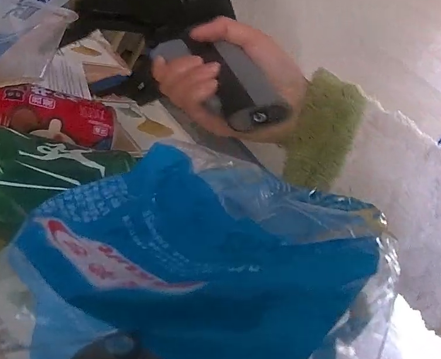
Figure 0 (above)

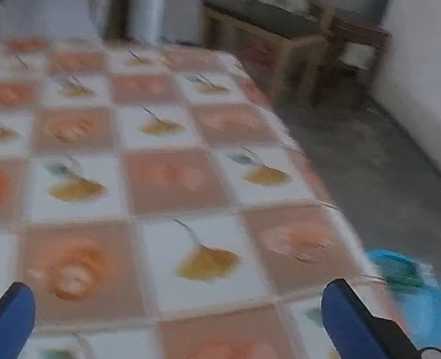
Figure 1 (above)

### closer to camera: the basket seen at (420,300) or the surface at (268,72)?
basket seen at (420,300)

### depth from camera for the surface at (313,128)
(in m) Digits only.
1.525

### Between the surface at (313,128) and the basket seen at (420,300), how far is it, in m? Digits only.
1.016

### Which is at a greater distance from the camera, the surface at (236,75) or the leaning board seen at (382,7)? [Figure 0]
leaning board seen at (382,7)

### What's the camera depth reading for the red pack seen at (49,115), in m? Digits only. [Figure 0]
0.206

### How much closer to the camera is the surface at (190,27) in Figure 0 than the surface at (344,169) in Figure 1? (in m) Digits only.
1.060

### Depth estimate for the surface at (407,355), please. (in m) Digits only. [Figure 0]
1.332

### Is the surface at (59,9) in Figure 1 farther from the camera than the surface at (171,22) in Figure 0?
Yes

